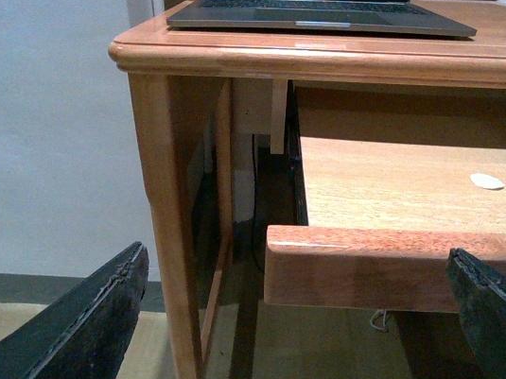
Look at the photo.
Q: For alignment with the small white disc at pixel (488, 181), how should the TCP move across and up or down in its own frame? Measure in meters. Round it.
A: 0.17 m right, then 0.08 m down
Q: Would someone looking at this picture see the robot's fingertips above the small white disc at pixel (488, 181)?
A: no
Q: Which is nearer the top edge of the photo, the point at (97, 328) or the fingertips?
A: the fingertips
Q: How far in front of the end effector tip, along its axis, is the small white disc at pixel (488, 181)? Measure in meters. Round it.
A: 0.18 m
